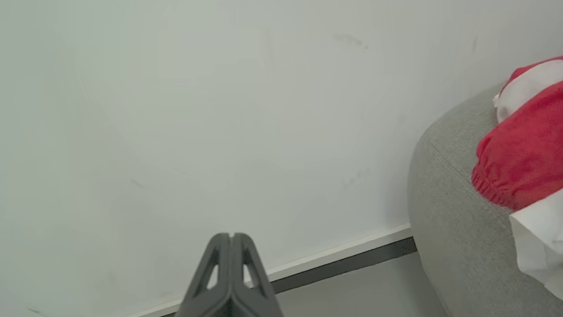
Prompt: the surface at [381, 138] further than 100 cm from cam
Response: No

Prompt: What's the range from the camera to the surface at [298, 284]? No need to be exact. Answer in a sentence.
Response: Its depth is about 72 cm.

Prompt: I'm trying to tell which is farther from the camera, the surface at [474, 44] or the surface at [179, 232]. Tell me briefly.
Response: the surface at [179, 232]

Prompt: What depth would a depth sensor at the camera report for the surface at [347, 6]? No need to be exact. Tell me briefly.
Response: Approximately 51 cm.

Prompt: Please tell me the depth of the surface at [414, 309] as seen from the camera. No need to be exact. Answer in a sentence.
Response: It's about 59 cm away.

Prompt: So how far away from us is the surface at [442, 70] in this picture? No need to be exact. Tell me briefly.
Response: Depth: 56 cm.

